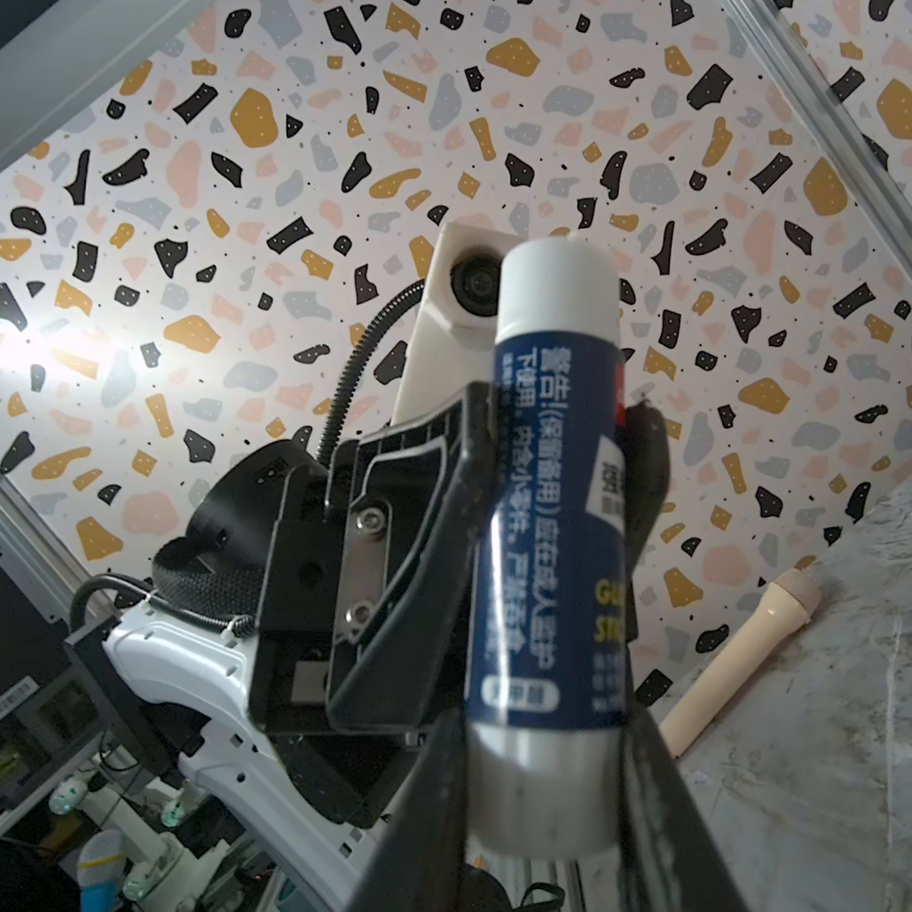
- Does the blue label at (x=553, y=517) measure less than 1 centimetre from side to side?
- No
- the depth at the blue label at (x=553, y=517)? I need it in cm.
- 9.2 centimetres
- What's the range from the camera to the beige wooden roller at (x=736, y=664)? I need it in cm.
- 60.4 centimetres
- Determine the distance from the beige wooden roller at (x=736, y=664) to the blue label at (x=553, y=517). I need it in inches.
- 23.5 inches
